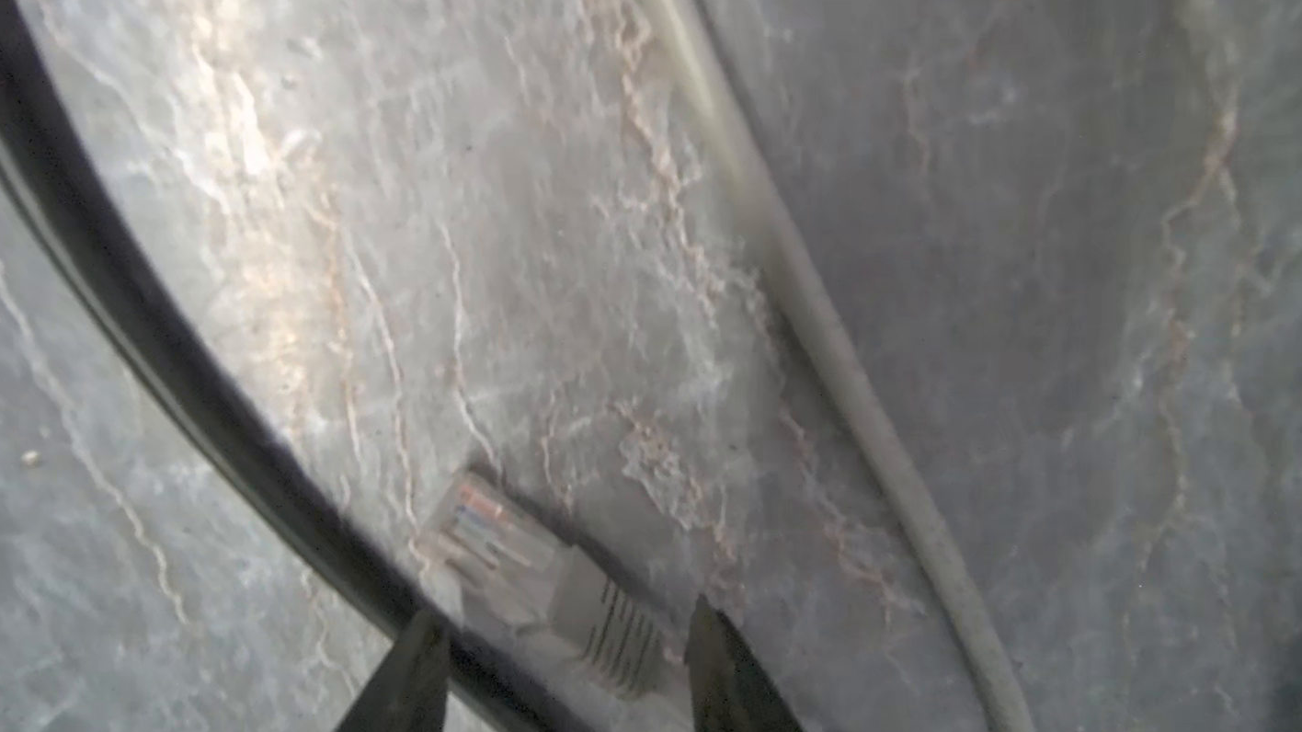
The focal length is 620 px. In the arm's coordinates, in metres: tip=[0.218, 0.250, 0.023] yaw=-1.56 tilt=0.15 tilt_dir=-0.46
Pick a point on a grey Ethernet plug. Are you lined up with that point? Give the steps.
Grey Ethernet plug: pixel (504, 556)
Spot straight below the gripper: (558, 634)
Offset right in the picture ≈ -0.008 m
Offset up in the picture ≈ 0.010 m
Picture right, in the arm's axes = (cos(yaw), sin(yaw)) = (cos(-1.56), sin(-1.56)) = (0.011, -1.000)
Picture up, in the arm's axes = (-sin(yaw), cos(yaw)) = (1.000, 0.011)
Move = offset right × picture right + offset up × picture up = -0.008 × (0.011, -1.000) + 0.010 × (1.000, 0.011) = (0.010, 0.008) m
New position = tip + move = (0.218, 0.250) + (0.010, 0.008) = (0.228, 0.258) m
Distance to move = √(0.010² + 0.008²) = 0.013 m
Lined up (within 0.02 m)? 0.013 < 0.02, so yes
